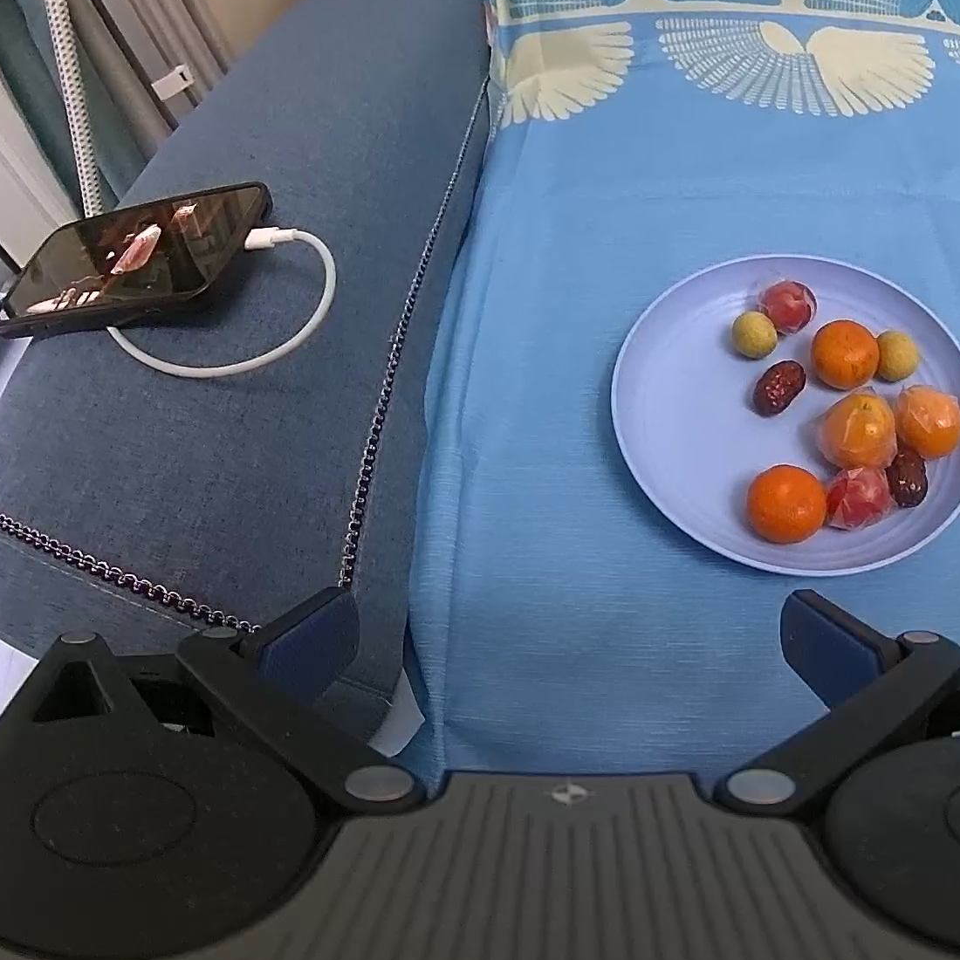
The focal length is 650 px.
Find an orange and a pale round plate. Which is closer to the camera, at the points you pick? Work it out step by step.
Orange: at (785, 494), depth ≈ 28.0 cm
Pale round plate: at (692, 439), depth ≈ 33.3 cm
Depths: 28.0 < 33.3
Closer: orange
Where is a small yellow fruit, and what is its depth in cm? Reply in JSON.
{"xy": [896, 348], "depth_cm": 31.7}
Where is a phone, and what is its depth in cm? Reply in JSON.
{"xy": [140, 262], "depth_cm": 23.6}
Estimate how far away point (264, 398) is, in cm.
24.7
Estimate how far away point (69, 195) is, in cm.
65.6
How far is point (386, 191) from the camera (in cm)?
35.2
